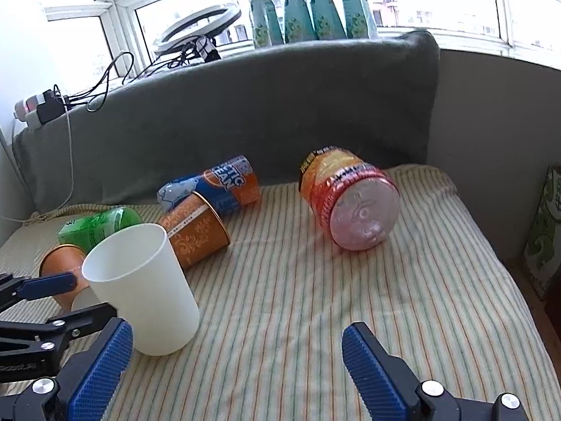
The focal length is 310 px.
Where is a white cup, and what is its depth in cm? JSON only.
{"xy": [134, 272], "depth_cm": 20.0}
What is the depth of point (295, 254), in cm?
31.8
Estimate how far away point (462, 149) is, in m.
0.381
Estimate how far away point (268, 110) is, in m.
0.423
